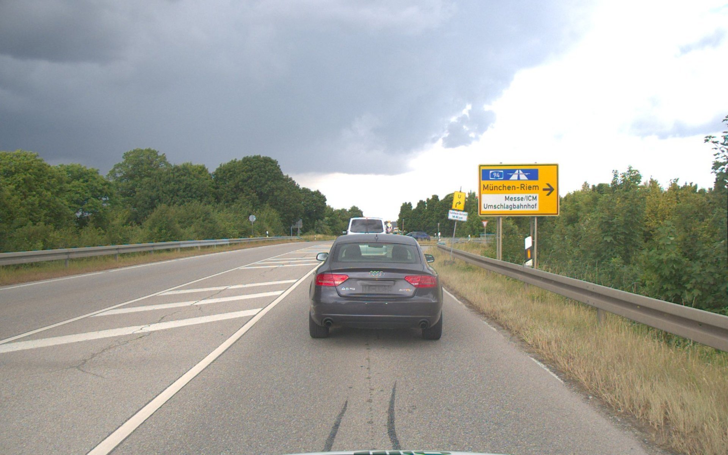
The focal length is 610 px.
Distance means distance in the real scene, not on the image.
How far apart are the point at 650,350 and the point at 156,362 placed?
5321 mm

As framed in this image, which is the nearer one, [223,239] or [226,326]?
[226,326]

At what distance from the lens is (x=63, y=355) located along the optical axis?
23.7 feet

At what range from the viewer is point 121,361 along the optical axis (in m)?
6.84

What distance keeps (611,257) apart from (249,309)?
8.16 meters

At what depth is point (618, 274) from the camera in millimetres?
11881

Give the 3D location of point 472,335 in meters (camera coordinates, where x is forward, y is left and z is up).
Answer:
(8.68, -1.45, -1.51)

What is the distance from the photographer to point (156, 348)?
7628 millimetres

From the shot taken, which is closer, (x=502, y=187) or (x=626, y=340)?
(x=626, y=340)

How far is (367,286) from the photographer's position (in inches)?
299

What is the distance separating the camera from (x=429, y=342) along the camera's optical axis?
794 cm

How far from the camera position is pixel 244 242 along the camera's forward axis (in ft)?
160

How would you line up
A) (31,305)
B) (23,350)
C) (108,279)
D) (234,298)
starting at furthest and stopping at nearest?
(108,279), (234,298), (31,305), (23,350)

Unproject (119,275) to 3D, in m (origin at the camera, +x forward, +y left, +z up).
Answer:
(18.93, 7.75, -1.52)

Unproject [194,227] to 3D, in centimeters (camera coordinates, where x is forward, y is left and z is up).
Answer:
(4085, 1170, -23)

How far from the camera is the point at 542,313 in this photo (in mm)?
9318

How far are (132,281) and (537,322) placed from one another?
1178cm

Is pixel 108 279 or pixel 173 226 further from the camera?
pixel 173 226

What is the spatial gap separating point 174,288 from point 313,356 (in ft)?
27.6

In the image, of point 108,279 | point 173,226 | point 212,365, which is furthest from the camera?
point 173,226

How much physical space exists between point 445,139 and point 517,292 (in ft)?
24.5

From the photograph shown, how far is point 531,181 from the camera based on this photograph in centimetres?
1832

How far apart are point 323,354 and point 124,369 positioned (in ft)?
7.26
